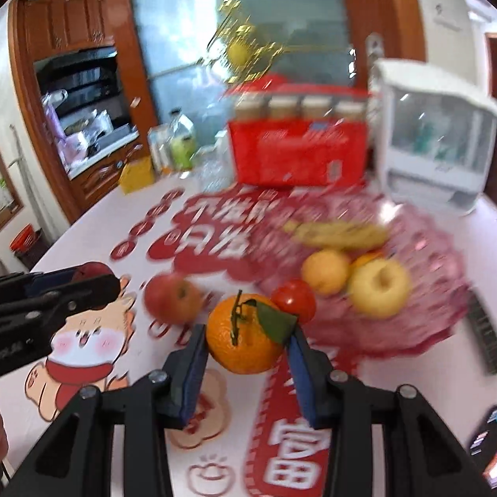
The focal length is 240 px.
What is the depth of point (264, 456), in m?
0.172
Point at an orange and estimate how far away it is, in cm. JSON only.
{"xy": [256, 353], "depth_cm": 10.1}
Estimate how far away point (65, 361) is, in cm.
25.9
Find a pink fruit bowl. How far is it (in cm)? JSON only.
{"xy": [437, 303], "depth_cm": 20.6}
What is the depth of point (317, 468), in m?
0.155
